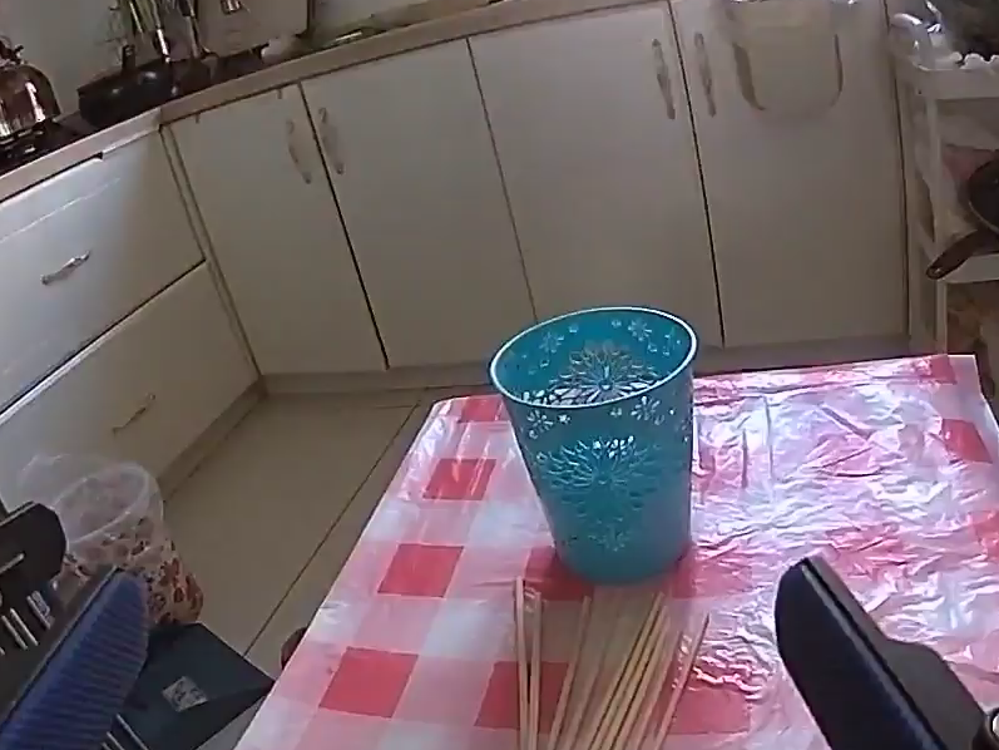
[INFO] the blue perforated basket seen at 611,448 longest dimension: 19.2 cm
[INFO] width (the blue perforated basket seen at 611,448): 11.0 cm
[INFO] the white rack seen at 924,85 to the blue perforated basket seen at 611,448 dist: 81.6 cm
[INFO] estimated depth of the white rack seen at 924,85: 87.9 cm
